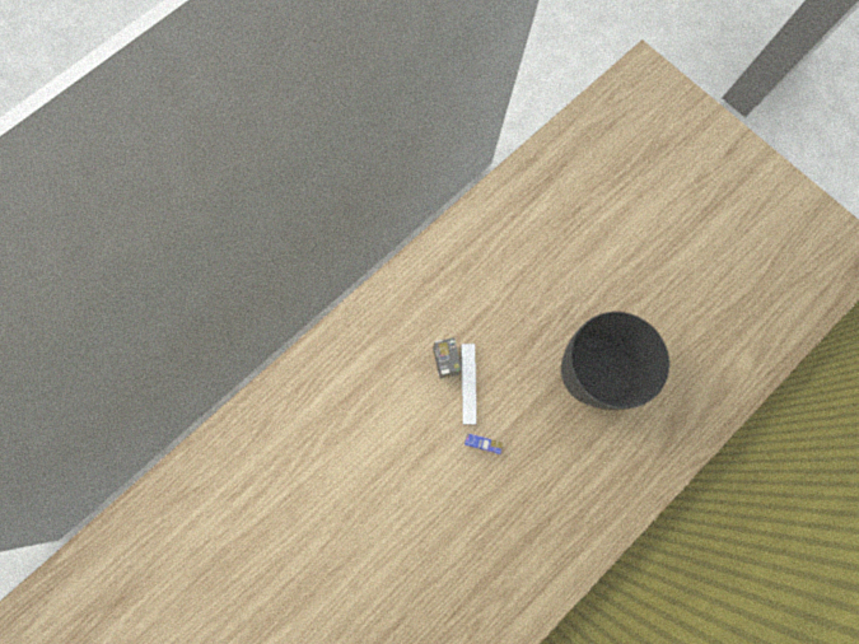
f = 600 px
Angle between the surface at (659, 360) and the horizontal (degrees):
86
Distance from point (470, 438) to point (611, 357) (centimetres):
31.6
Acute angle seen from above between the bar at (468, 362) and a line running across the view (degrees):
90
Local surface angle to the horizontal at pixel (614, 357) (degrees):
0
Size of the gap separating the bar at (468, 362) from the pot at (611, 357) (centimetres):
15.8
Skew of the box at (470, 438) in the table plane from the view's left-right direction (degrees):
14
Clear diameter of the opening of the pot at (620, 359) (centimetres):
16.3
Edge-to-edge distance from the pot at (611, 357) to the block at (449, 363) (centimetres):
18.1
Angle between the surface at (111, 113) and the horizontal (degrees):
90
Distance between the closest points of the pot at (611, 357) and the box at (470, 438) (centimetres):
15.4
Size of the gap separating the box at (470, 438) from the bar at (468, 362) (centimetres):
1.7
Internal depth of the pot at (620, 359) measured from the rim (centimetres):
12.8
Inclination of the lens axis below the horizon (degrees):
76
